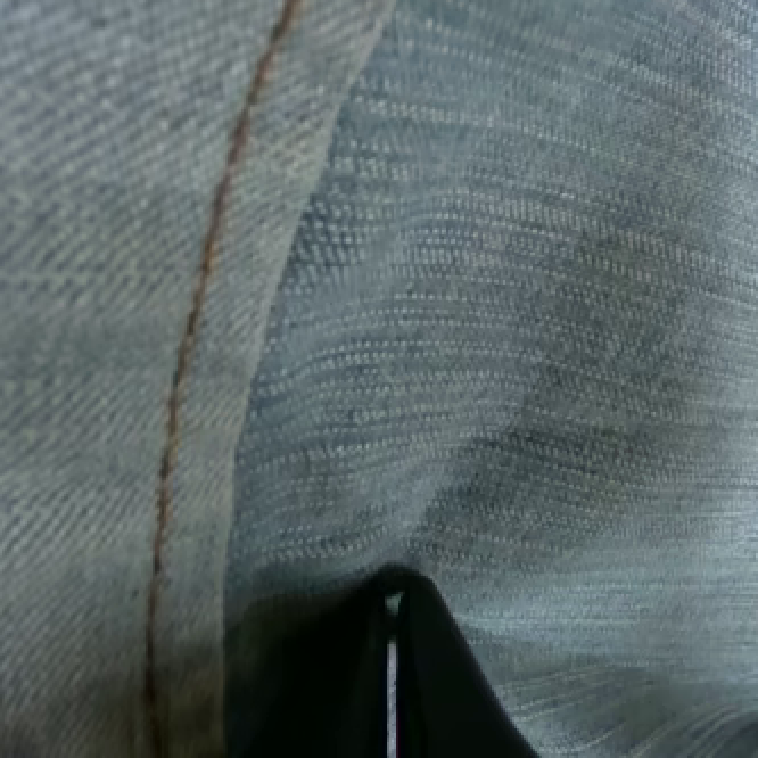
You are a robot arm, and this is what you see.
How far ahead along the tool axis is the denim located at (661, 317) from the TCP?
0.019 m
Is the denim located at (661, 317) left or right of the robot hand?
right
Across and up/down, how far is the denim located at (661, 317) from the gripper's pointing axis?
right by 0.036 m, up by 0.033 m
